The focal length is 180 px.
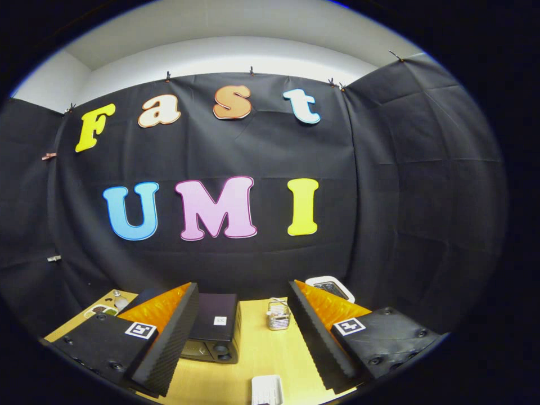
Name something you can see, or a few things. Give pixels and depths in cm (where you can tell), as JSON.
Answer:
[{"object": "small wire basket", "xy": [278, 315]}, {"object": "black cloth wall", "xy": [224, 264], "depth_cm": 80.4}, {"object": "light wooden table", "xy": [263, 360]}, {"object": "dark toaster oven", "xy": [215, 329], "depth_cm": 31.3}, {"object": "small white ribbed tray", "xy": [268, 389]}]

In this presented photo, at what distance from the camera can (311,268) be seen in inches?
35.92

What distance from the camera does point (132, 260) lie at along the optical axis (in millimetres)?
697

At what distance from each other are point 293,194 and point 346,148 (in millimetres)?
485

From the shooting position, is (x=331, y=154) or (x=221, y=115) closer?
(x=221, y=115)

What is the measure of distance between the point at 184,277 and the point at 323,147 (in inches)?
41.60

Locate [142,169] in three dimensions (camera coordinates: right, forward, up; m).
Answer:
(-0.602, 0.715, 0.192)

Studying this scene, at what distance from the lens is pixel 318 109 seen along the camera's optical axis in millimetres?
941

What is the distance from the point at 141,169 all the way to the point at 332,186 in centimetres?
97.2

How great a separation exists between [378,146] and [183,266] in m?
1.286

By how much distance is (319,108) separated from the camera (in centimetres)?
94.5

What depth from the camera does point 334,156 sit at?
955 mm

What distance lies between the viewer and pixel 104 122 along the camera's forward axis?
0.631 meters

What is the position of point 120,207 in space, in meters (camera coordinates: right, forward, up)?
(-0.729, 0.686, -0.019)

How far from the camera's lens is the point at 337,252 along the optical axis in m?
0.959

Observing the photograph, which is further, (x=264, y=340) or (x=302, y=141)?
(x=302, y=141)

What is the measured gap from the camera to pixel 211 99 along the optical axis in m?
0.784

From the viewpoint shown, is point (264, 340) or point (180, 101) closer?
point (264, 340)
